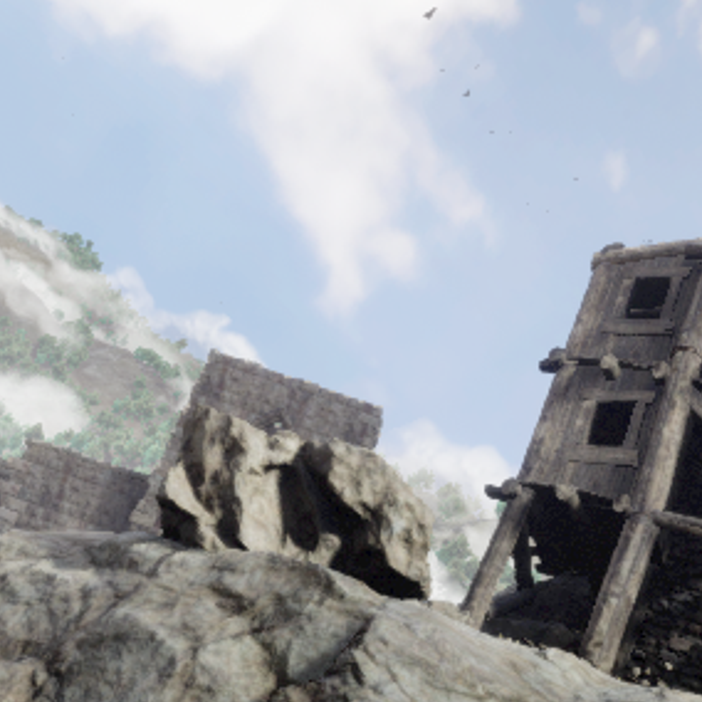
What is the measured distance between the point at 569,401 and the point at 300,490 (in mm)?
6233

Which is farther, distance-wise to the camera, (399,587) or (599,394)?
(599,394)

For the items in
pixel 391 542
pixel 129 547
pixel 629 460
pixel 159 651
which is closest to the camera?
pixel 159 651

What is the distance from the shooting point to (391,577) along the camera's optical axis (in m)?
9.82

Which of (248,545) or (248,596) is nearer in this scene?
(248,596)

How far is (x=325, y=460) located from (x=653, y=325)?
763 centimetres

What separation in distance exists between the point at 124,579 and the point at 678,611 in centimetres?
963

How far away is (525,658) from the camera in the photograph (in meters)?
8.35

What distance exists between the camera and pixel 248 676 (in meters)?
7.84

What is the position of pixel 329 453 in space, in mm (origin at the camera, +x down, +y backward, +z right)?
(1450, -10697, -257)

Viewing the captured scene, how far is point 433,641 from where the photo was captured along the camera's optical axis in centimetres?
755

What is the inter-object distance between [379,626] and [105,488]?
21.0 m

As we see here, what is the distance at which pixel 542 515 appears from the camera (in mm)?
14542

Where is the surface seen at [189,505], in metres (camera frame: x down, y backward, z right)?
(2.17, -10.84, -2.17)

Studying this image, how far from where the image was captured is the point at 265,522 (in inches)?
415

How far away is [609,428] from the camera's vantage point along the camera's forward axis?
16.8 metres

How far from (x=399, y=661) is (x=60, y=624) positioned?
5056 millimetres

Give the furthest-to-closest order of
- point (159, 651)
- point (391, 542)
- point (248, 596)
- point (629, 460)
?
point (629, 460)
point (391, 542)
point (248, 596)
point (159, 651)

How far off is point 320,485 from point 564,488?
15.5 ft

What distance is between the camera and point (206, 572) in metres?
9.72

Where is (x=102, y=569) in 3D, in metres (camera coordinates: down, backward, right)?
(3.10, -11.03, -3.41)

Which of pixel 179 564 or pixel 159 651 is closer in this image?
pixel 159 651

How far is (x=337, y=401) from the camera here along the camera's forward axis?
87.5 feet
